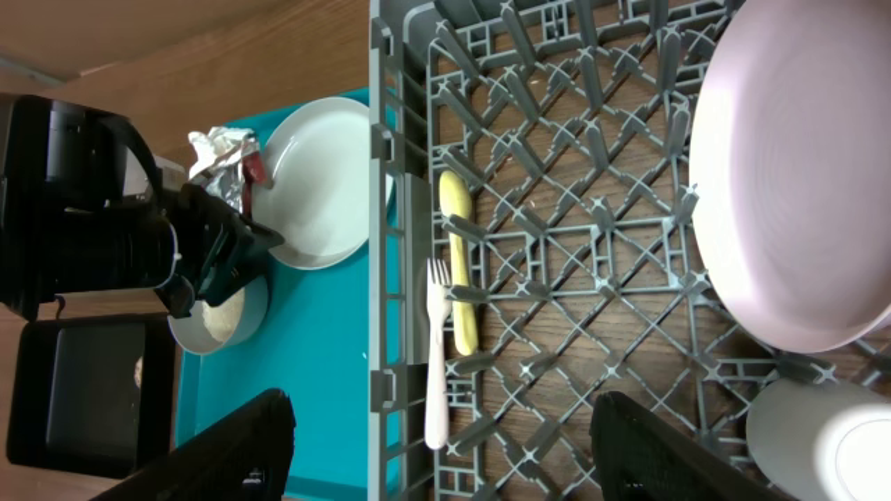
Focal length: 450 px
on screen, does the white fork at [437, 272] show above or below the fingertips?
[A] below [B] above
B
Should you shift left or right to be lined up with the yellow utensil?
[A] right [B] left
A
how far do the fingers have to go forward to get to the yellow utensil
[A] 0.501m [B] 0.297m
B
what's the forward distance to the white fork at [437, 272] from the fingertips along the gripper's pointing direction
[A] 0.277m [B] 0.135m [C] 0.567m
A
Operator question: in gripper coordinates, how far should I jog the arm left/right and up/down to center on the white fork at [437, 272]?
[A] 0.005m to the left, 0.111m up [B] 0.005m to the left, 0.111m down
B
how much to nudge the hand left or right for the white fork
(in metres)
0.005m to the left
